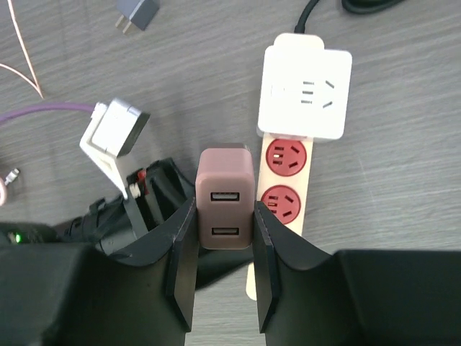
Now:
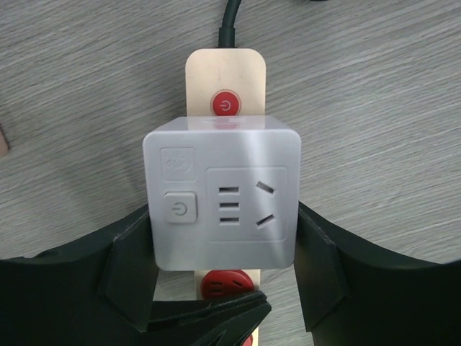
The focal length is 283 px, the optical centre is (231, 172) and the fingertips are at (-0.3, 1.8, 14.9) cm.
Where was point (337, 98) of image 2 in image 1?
[371, 80]
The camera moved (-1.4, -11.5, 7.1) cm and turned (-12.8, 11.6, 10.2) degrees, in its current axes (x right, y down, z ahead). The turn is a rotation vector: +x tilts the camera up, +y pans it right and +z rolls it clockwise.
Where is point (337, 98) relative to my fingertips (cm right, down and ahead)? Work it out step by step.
Match in image 1: (371, 80)
Lens distortion: small
Corrected for the turn = (371, 80) rotated by (12.8, -11.6, -10.2) degrees = (292, -7)
Parallax in y = -7 - 98 = -105 px
Pixels from centre = -7 - 172 = -179 px
Depth = (focal length * move down - pixels from centre * move ahead) / parallax = (283 * (-11.5) - (-179) * 7.1) / (-105) = (-3254.5 - (-1270.9)) / (-105) = -1983.6 / (-105) = 18.9 cm
Right of the camera = (x - centre x) * depth / focal length = (337 - 231) * 18.9 / 283 = 7.1 cm
Down from the camera = (y - centre y) * depth / focal length = (98 - 172) * 18.9 / 283 = -4.9 cm
From the fingertips = (right, down, depth) - fingertips = (7.1, -4.9, 18.9) - (-0.3, 1.8, 14.9) = (7.4, -6.7, 4.0) cm
Between the fingers? no
